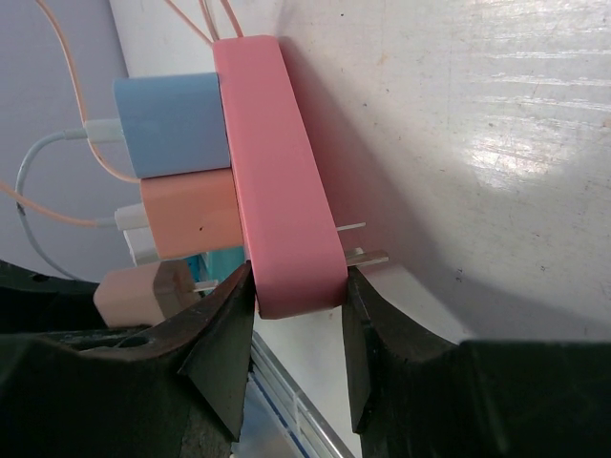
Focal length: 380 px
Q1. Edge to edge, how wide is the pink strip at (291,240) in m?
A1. 0.030

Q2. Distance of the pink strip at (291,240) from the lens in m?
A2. 0.126

